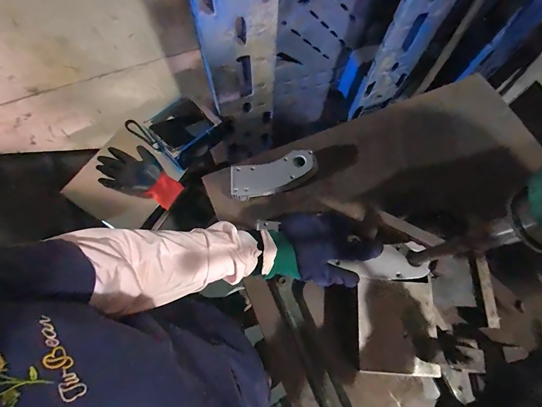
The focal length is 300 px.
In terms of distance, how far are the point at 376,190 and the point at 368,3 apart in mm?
471

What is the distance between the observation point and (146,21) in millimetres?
649

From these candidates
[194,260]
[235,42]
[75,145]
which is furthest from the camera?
[75,145]

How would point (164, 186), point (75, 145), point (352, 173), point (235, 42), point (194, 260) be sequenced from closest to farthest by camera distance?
point (194, 260) < point (235, 42) < point (352, 173) < point (164, 186) < point (75, 145)

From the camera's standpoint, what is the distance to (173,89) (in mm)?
823

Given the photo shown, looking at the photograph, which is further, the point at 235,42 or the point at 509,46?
the point at 509,46

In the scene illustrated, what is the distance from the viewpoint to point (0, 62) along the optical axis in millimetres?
607

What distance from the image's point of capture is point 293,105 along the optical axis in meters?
0.990

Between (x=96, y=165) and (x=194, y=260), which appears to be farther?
(x=96, y=165)

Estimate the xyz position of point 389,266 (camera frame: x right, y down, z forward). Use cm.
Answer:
(18.4, 9.8, 46.7)

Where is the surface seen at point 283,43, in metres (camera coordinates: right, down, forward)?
(0.031, -0.402, 0.740)

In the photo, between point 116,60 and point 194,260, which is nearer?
point 194,260

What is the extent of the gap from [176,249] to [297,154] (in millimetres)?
342

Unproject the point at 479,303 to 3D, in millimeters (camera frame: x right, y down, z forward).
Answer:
(345, 164, 493)

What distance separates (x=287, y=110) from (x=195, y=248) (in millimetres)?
741

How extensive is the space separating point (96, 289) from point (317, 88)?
0.862 meters

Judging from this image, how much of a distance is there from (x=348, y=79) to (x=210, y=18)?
566 mm

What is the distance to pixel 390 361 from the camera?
43.1 cm

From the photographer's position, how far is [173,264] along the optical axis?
362 mm

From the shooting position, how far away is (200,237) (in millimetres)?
393

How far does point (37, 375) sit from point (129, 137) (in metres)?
0.696

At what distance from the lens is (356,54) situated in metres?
0.864

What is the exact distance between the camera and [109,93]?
763mm
